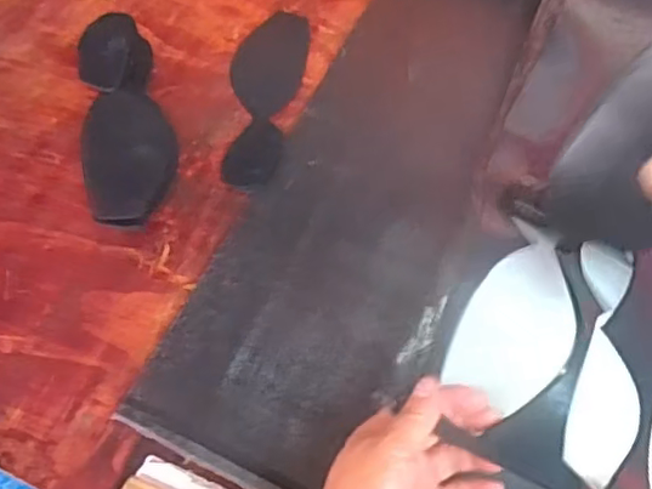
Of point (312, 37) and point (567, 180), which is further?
point (312, 37)

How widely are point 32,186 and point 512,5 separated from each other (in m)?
0.44

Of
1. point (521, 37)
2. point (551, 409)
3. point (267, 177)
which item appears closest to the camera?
point (551, 409)

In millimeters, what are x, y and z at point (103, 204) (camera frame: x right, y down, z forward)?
(-162, -29, 510)

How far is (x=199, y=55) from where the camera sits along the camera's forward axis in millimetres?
613

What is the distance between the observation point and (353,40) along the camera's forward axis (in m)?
0.63

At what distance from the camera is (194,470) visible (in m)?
0.44

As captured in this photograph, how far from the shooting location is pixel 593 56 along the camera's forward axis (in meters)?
0.61

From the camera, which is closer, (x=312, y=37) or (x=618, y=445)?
(x=618, y=445)

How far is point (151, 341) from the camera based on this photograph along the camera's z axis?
48.3cm

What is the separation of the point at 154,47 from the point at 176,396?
1.047ft

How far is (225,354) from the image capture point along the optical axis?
0.47 metres

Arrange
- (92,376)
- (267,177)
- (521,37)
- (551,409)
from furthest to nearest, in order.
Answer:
(521,37) → (267,177) → (92,376) → (551,409)

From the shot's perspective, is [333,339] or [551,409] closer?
[551,409]

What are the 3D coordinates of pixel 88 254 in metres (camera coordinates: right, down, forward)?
(-0.172, 0.007, 0.506)

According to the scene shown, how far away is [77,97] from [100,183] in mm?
106

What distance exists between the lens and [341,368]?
46.6cm

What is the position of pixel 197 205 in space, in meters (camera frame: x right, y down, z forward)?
(-0.099, -0.030, 0.535)

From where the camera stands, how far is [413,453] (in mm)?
367

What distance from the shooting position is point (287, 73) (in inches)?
23.73

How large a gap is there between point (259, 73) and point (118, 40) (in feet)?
0.39

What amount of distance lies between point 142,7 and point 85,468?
40.9 centimetres

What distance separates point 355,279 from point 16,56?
0.35 m
